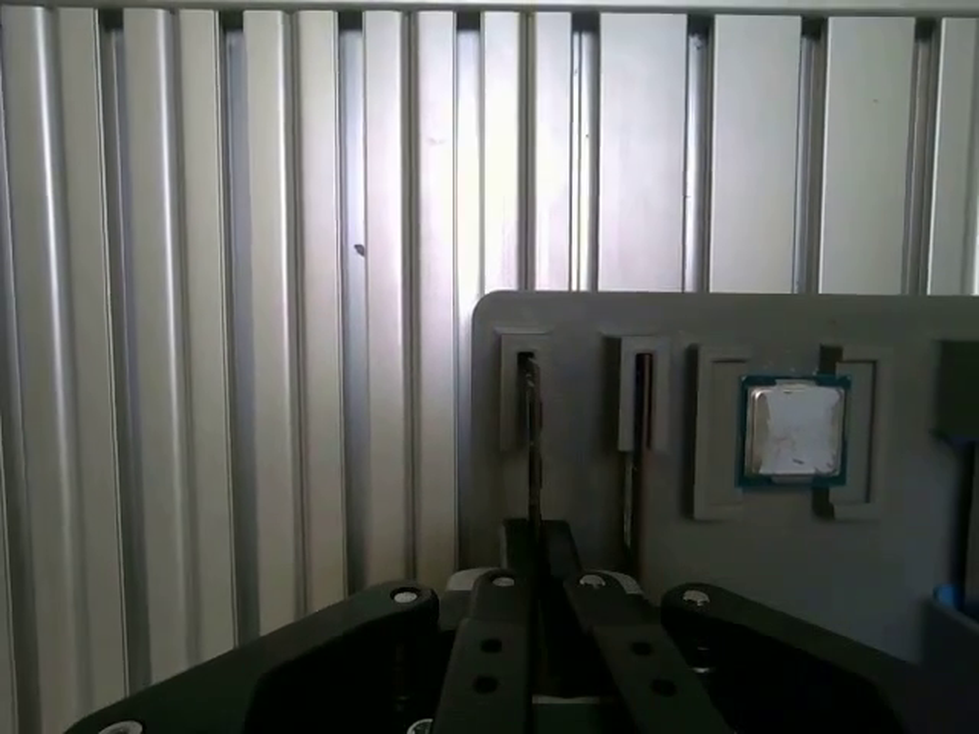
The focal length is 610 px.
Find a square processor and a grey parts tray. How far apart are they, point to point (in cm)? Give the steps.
Square processor: at (793, 416), depth ≈ 19.3 cm
Grey parts tray: at (851, 557), depth ≈ 20.9 cm
Offset in the image plane ≈ 5.8 cm
Depth offset = 20.9 - 19.3 = 1.6 cm
Straight-line distance = √(offset in the image plane² + depth offset²) = √(5.8² + 1.6²) = 6.0 cm
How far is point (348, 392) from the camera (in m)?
0.211
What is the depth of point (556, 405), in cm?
20.1
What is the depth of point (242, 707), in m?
0.079
